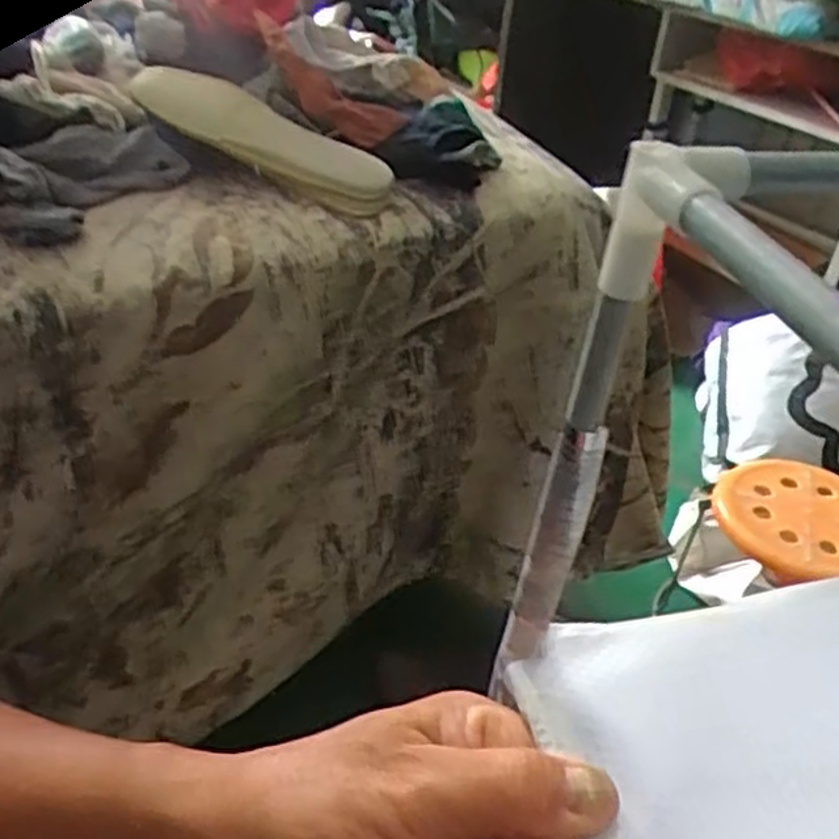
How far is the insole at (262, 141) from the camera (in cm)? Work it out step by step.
Edges: (136, 73), (389, 199)
Actual span ~ 24.1 cm
Span in the image = sqrt((389 - 136)**2 + (199 - 73)**2) = 283 px
Focal length ~ 860 px
Depth = focal length * actual span / span in the image = 860 * 24.1 / 283 = 73.2 cm
